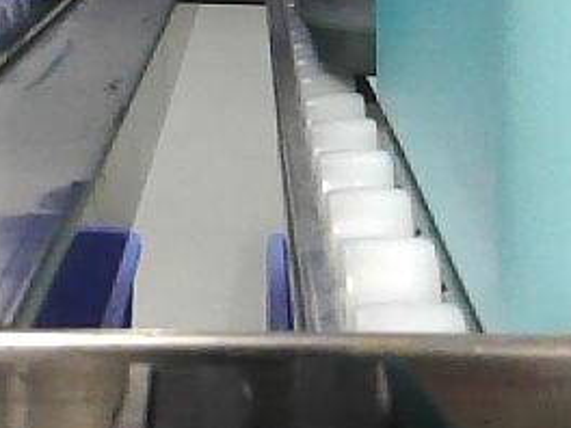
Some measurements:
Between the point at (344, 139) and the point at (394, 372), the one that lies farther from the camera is the point at (344, 139).
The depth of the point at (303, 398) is 10.5 cm.
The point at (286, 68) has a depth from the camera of 47.7 cm.
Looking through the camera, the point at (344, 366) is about 11.2 cm away.
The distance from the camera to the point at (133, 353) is 19.2 cm.
